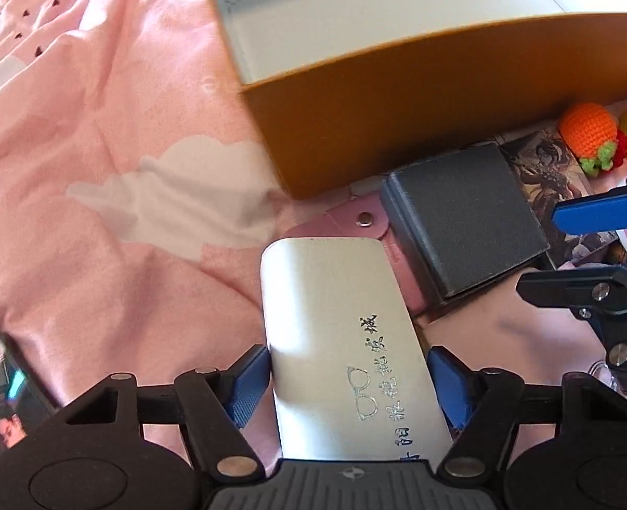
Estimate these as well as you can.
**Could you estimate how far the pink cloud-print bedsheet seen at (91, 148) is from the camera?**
0.250 m.

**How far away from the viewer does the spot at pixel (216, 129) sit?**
0.249 m.

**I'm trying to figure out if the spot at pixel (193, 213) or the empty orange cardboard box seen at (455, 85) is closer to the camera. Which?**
The empty orange cardboard box seen at (455, 85).

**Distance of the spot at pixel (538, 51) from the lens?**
0.143 m.

